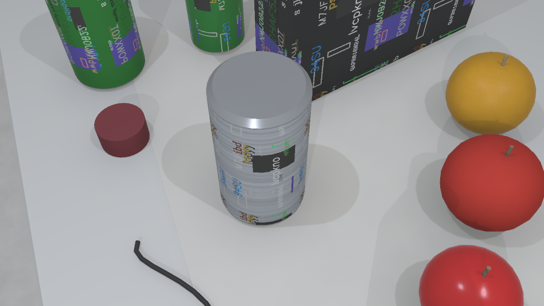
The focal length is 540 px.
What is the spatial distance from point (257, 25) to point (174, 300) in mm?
232

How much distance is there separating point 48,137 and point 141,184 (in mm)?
100

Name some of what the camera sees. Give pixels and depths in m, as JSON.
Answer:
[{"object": "can", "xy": [260, 134], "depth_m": 0.322}, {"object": "cylinder", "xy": [122, 130], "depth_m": 0.441}]

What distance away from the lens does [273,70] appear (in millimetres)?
341

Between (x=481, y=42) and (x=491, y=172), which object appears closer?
(x=491, y=172)

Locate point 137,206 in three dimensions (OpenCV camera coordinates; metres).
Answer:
(-0.105, 0.042, 0.424)

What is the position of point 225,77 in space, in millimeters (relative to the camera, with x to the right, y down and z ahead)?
(-29, -47, 337)

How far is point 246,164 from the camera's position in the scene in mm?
348

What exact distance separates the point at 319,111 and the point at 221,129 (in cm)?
16.8

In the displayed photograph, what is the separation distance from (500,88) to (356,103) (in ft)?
0.402

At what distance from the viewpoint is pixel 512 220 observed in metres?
0.370

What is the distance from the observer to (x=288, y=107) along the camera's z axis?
0.322 metres

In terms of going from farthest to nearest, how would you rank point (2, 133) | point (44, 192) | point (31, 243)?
1. point (2, 133)
2. point (44, 192)
3. point (31, 243)

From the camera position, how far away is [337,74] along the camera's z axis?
1.579ft

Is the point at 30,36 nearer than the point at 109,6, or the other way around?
the point at 109,6

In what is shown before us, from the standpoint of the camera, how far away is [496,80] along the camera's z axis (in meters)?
0.419

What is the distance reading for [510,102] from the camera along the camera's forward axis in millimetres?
418

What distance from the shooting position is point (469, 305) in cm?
32.0
